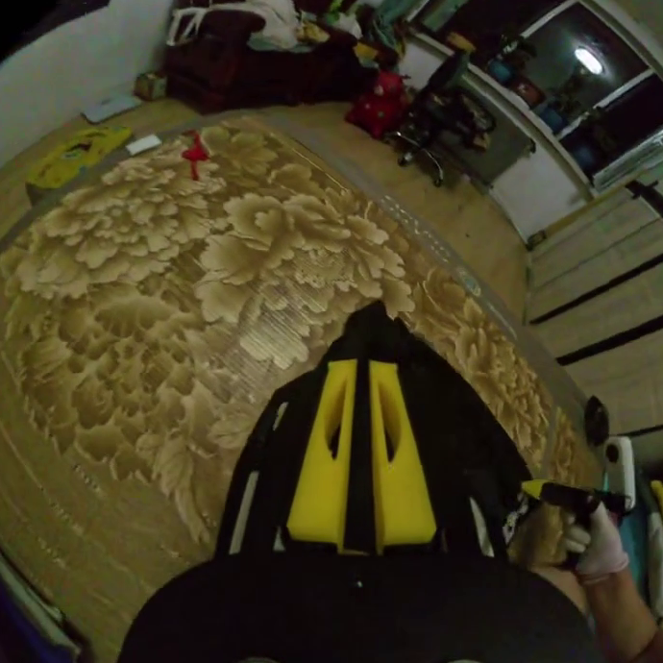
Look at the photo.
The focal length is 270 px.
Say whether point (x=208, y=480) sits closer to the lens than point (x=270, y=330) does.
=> Yes
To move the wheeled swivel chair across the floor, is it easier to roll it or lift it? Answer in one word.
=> Roll
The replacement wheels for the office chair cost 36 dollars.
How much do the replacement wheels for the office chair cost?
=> 36 dollars
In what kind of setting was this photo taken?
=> A room in a home
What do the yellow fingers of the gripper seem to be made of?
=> Plastic
